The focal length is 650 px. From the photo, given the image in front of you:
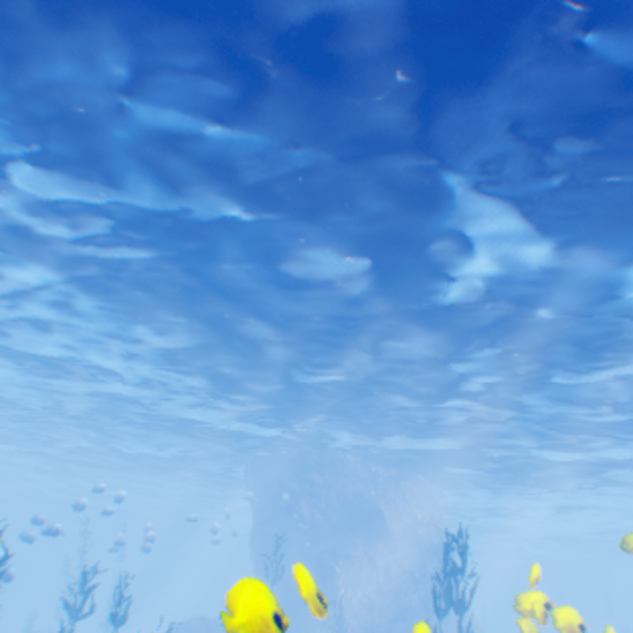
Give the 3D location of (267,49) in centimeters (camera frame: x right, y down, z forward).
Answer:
(-61, -364, 995)

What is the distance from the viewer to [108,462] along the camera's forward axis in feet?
147

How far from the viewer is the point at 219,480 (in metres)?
46.3

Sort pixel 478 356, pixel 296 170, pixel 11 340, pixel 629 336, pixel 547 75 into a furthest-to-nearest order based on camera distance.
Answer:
pixel 11 340, pixel 478 356, pixel 629 336, pixel 296 170, pixel 547 75

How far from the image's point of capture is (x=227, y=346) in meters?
21.1

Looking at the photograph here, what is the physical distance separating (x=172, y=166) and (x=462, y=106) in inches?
217

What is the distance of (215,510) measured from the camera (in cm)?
6486

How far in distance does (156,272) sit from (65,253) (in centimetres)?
214

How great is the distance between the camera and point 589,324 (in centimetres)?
1593

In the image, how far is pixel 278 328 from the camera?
19108 mm

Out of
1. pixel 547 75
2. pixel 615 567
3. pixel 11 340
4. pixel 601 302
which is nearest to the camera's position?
pixel 547 75

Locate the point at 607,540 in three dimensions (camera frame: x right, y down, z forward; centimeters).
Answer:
(2523, 1941, 5150)

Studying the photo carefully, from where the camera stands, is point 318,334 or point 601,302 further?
point 318,334

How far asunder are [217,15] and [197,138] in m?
2.69

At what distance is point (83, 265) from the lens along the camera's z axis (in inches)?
679

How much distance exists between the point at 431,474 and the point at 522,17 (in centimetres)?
2952

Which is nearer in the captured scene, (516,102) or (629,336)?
(516,102)

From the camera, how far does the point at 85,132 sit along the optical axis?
40.6ft

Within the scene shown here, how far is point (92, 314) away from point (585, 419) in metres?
17.1

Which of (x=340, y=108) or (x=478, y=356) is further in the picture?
(x=478, y=356)

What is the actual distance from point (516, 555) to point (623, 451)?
172ft

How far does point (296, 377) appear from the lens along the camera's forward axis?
2285 cm

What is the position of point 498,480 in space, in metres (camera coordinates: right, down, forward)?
(10.21, 9.22, 34.34)
